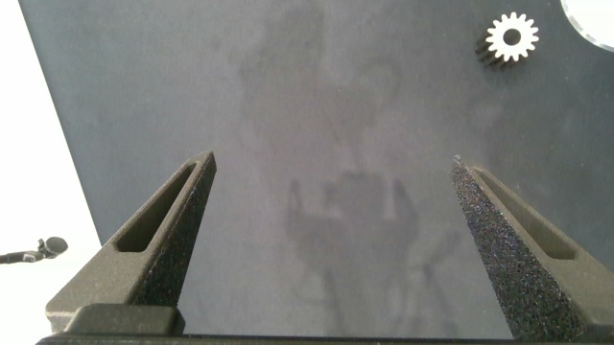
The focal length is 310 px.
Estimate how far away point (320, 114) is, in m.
0.317
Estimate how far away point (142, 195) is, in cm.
34.2
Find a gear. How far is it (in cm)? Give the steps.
Position in the image: (506, 44)
Opposite edges: (490, 27), (527, 56)
Apparent span = √((527 - 490)² + (56 - 27)²) = 47 px
Real span ≈ 4.1 cm
Depth = focal length · real span / apparent span = 310 · 4.1 / 47 = 27.0 cm
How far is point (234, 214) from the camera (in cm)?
33.1
